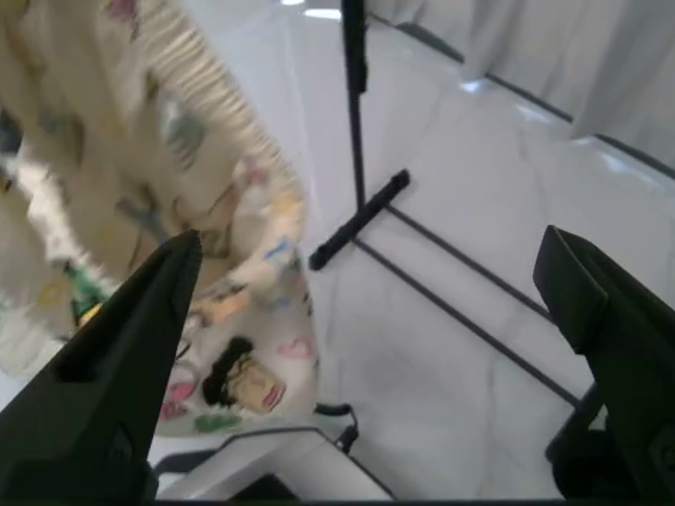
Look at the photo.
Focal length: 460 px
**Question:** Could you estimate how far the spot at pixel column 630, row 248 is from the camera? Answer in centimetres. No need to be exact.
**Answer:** The spot at pixel column 630, row 248 is at a depth of 119 cm.

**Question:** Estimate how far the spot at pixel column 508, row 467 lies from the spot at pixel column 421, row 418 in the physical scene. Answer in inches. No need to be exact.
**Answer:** distance from the spot at pixel column 421, row 418 to the spot at pixel column 508, row 467 is roughly 8 in

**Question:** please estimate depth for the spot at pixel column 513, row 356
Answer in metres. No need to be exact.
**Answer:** The z-distance from the camera to the spot at pixel column 513, row 356 is 1.07 m.

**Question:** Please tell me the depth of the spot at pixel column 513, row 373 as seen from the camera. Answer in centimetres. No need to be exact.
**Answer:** The spot at pixel column 513, row 373 lies at roughly 105 cm from the camera.

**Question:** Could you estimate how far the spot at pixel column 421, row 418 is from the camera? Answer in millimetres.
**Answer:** The camera is separated from the spot at pixel column 421, row 418 by 1017 mm.

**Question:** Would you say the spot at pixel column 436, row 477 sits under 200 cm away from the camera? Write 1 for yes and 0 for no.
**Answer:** 1

